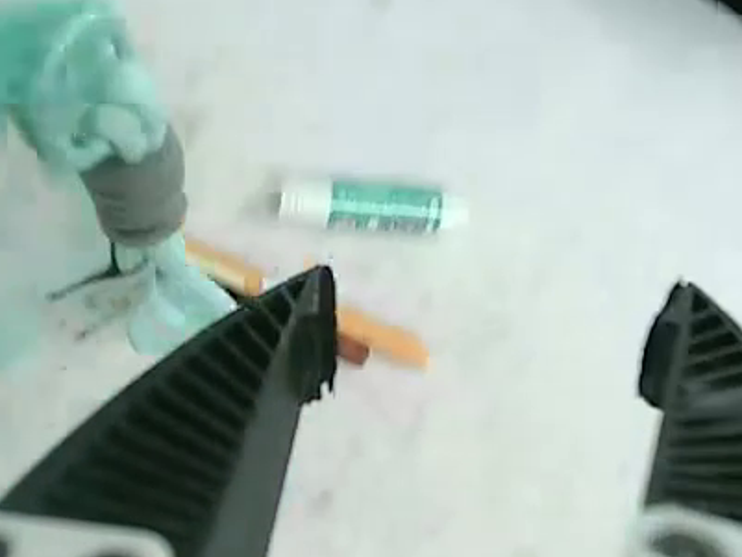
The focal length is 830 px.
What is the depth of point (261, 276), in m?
0.34
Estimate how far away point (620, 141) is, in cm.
41.6
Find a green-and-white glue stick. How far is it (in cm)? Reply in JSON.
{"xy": [352, 204], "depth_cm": 35.2}
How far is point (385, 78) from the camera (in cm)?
40.2
